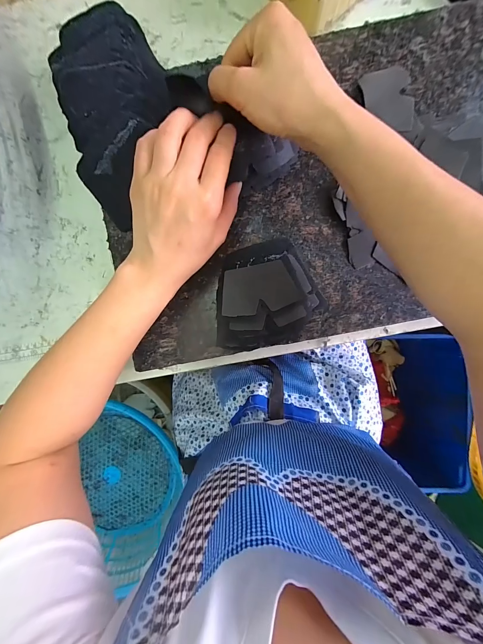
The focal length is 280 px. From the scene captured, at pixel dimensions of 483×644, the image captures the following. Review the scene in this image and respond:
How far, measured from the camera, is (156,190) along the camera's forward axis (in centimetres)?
22.4

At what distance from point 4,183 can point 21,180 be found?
26 millimetres

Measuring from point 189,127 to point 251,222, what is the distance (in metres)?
0.133

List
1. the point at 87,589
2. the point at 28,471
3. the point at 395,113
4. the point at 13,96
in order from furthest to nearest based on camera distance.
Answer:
the point at 13,96, the point at 395,113, the point at 28,471, the point at 87,589

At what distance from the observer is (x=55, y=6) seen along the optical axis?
1.174 feet

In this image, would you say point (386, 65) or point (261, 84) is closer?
point (261, 84)

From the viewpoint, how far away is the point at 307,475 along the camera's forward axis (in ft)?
0.778

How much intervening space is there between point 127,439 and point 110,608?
715mm

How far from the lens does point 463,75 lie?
0.329 meters

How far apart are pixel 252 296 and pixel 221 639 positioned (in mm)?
257

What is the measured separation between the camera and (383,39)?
1.081 feet

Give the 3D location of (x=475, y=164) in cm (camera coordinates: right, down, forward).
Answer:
(25.8, -17.4, 30.6)

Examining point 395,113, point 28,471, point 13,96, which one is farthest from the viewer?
point 13,96

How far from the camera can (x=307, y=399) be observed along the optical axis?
16.32 inches

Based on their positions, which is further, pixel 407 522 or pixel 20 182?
pixel 20 182

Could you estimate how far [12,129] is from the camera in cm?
36.6

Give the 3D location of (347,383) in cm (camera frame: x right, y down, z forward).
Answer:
(15.9, 9.2, 41.6)

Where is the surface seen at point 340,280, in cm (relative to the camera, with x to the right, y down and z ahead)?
(12.2, -5.1, 34.2)

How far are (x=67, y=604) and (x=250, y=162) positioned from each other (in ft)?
1.262

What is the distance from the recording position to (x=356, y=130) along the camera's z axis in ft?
0.631

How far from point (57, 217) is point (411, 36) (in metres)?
0.488

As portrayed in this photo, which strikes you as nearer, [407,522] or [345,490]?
[407,522]

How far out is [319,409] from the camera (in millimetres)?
408
